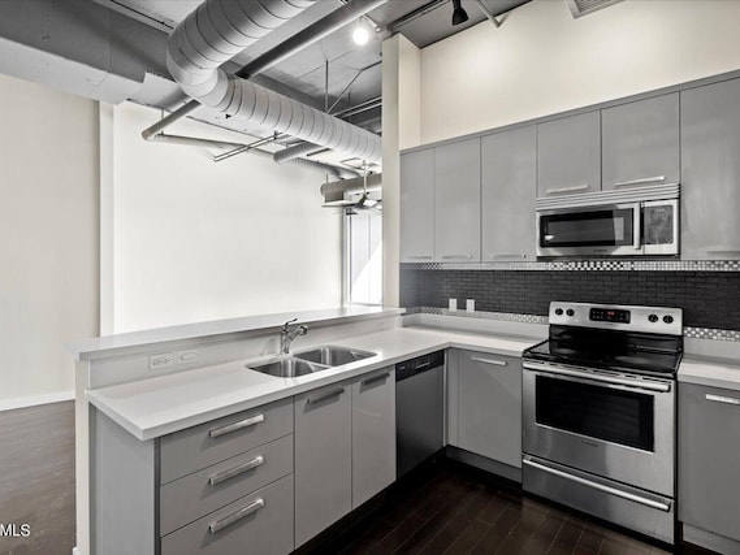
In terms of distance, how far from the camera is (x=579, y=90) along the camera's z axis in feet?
9.77

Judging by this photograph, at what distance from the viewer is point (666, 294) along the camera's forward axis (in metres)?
2.61

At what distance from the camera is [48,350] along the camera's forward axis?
4148 mm

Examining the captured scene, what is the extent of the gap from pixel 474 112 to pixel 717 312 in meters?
2.26

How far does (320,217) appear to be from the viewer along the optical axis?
7.21 metres

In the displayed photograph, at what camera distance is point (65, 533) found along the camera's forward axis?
2051 mm

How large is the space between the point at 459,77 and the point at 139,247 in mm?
4090

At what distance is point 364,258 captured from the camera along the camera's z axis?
7.69 metres

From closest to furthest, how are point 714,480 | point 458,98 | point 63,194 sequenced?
point 714,480 < point 458,98 < point 63,194

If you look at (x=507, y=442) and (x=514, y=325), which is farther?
(x=514, y=325)

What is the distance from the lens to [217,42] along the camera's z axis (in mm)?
2244

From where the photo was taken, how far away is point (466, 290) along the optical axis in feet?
11.7

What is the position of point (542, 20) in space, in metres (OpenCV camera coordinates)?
(1.32, -1.98, 3.11)

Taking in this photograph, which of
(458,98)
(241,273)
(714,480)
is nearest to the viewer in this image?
(714,480)

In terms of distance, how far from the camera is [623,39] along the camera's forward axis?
2.78 m

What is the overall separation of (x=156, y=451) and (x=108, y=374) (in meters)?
0.61

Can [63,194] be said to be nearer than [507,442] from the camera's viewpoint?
No

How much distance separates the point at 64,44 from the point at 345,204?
3096 mm

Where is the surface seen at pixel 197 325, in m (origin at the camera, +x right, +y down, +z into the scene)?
(-1.10, 0.31, 2.47)

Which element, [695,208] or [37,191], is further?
[37,191]

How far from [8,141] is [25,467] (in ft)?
10.6

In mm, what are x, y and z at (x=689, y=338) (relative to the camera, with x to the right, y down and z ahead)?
(1951, 375, 2514)

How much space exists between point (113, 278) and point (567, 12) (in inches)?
202
